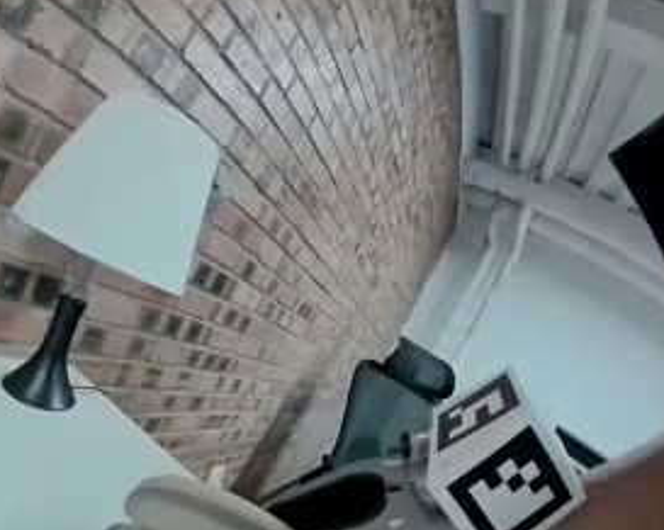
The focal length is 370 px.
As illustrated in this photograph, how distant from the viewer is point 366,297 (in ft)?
5.82

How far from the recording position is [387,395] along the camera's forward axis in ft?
4.57

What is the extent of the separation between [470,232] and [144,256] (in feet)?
10.21

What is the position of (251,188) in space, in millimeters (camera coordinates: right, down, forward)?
(-159, -162, 773)

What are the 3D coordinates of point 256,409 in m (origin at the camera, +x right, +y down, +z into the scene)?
(-0.247, 0.492, 1.176)

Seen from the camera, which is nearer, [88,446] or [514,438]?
[514,438]

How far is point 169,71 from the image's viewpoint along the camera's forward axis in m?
0.51

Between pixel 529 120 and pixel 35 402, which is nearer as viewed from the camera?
pixel 35 402

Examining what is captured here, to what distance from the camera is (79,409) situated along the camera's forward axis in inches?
14.19

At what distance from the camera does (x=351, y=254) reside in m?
1.39

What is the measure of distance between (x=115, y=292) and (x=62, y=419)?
0.841ft

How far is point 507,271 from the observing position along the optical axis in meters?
2.84

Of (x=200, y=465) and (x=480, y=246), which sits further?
(x=480, y=246)

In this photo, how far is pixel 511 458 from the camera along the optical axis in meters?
0.16

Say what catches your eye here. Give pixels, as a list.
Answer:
- case (181, 523)

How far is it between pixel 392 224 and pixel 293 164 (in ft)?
2.95

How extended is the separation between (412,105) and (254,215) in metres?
0.87

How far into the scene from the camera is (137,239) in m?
0.32
